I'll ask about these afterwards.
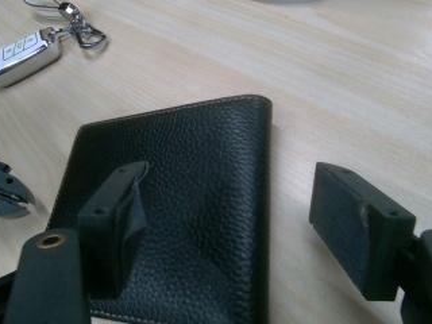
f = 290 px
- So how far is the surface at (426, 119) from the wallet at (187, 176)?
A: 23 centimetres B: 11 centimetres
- B
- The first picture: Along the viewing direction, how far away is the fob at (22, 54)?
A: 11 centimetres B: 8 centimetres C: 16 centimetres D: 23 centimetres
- D
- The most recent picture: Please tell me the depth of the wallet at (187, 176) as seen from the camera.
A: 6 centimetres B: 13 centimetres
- B
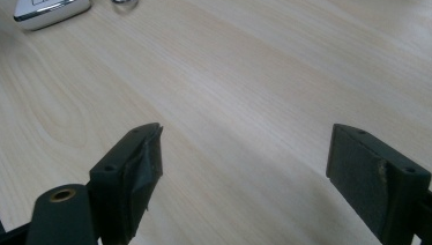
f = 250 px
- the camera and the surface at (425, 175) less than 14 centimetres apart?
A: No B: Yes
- B
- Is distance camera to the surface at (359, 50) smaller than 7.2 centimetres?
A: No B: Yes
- A
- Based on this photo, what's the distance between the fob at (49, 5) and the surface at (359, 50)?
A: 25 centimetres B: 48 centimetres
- A
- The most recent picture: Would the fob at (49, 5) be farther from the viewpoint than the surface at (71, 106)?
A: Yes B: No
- A
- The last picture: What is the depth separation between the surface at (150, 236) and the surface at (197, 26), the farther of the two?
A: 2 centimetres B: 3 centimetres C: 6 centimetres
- C
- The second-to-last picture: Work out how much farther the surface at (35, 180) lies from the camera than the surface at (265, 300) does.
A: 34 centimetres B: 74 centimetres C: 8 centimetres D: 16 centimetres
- C
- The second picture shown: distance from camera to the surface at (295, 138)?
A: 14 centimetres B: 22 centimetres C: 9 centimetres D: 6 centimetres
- A
